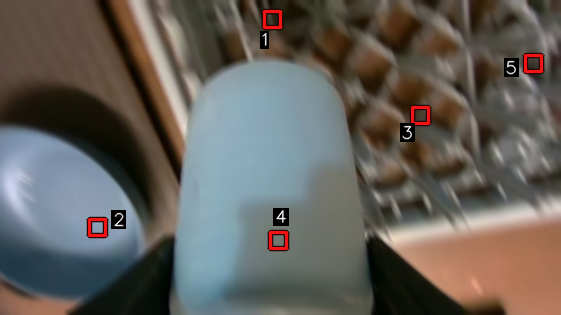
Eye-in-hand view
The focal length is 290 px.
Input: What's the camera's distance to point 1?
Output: 23.4 centimeters.
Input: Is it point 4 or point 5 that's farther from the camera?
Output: Point 5.
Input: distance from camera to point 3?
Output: 24.0 centimeters.
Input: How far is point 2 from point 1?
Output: 30.8 centimeters.
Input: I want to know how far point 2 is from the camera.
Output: 33.8 centimeters.
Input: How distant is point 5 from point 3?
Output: 9.4 centimeters.
